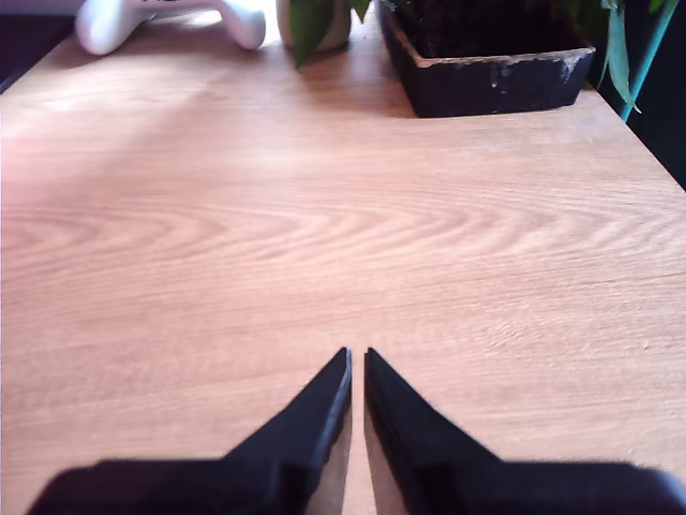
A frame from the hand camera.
I'm checking: point column 258, row 411 further than 40 centimetres from the camera?
Answer:
Nope
I'm checking: point column 85, row 441 further than 11 centimetres from the camera?
Answer:
Yep
I'm checking: point column 318, row 439 further than 4 centimetres from the camera?
Answer:
Yep
